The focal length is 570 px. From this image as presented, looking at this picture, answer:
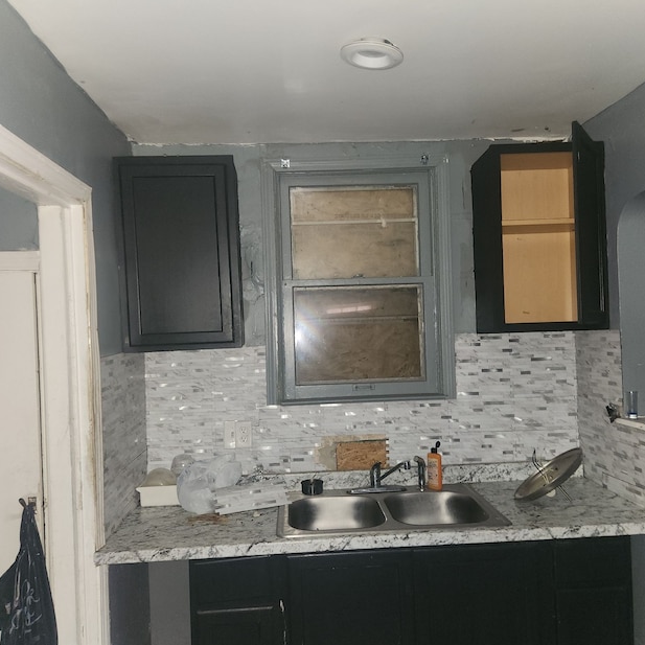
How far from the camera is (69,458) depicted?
1880mm

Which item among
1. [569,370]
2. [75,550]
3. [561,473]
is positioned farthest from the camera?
[569,370]

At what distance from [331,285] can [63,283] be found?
1220 millimetres

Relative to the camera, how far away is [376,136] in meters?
2.63

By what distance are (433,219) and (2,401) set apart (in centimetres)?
201

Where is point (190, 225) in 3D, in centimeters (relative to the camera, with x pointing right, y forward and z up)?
(-54, 231, 40)

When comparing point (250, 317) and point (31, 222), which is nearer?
point (31, 222)

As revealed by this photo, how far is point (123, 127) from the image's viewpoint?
241 cm

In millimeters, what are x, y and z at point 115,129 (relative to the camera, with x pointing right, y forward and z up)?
(-872, 2385, 815)

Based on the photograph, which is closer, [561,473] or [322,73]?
[322,73]

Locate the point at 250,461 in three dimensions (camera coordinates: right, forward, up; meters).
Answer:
(-0.34, 2.66, -0.66)

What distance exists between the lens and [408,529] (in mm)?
2092

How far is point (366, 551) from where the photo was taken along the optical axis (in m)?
2.06

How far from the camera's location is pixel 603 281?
239cm

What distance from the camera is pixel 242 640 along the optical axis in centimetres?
205

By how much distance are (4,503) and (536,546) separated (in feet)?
6.58

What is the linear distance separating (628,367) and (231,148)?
1985 millimetres

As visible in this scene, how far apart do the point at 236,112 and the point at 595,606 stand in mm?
2338

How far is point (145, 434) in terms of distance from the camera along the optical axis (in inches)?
104

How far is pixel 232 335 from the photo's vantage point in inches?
92.4

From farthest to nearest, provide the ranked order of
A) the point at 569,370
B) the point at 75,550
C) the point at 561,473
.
1. the point at 569,370
2. the point at 561,473
3. the point at 75,550

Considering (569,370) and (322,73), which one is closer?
(322,73)

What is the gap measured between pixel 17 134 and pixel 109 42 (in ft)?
1.38
